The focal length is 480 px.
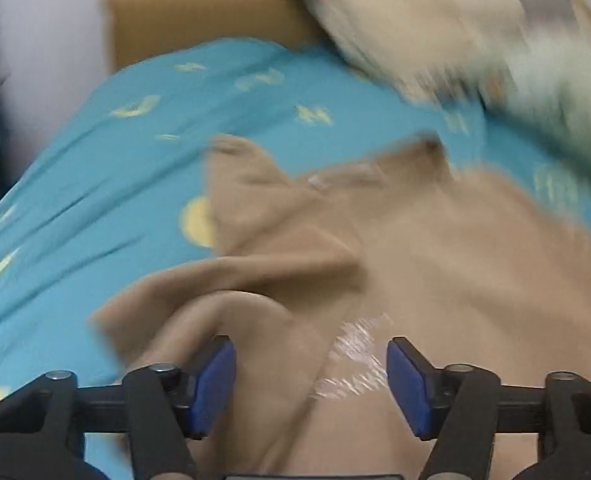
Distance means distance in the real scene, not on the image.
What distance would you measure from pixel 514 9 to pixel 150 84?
66.8cm

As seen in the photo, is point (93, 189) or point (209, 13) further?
point (209, 13)

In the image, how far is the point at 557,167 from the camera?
519 mm

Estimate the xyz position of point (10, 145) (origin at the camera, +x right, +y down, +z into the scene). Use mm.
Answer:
(-737, -240, 1044)

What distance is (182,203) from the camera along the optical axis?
0.384m

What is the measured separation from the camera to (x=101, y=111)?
570 millimetres

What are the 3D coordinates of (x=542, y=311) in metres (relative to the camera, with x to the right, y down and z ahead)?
(0.143, 0.042, 0.246)

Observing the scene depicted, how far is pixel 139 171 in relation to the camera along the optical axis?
0.420 meters

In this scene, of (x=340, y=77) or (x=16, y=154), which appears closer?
(x=340, y=77)

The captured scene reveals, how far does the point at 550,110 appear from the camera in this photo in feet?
1.692

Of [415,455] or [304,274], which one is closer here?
[415,455]

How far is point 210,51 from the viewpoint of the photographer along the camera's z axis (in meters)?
0.775

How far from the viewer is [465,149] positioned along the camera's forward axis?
1.641 ft

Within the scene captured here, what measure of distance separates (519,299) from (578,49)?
0.422 meters

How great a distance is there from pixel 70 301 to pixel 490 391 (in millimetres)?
271

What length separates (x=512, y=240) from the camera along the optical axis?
314 millimetres

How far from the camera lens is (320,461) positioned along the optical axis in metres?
0.197

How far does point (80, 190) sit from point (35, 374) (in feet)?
0.693

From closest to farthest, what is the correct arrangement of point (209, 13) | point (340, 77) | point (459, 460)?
point (459, 460) < point (340, 77) < point (209, 13)

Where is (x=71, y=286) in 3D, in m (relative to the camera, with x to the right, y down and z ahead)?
(-0.152, 0.032, 0.296)

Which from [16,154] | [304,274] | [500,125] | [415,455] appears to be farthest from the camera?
[16,154]

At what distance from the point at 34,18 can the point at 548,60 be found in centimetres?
103.6

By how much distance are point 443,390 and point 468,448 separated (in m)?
0.030
